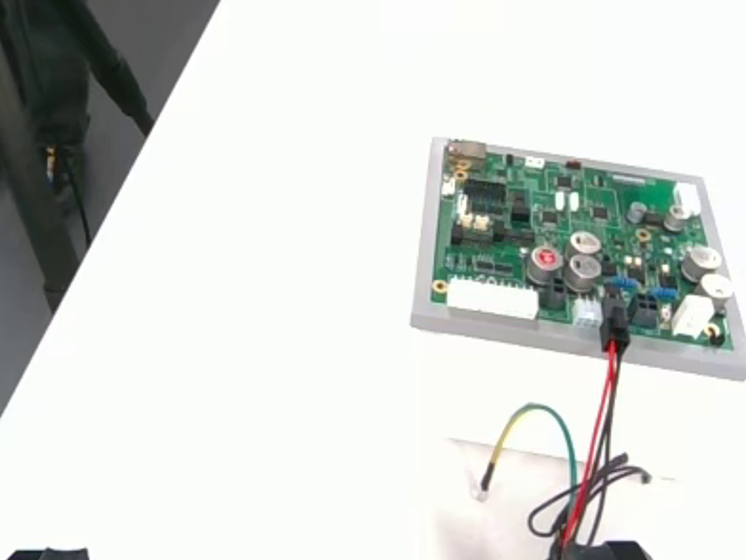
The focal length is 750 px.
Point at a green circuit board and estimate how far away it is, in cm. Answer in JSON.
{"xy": [488, 220], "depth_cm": 48.6}
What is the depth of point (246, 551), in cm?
47.9
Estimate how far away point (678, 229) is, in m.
0.495
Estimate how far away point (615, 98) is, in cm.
80.9
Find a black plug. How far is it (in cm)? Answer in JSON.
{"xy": [615, 324], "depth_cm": 42.1}
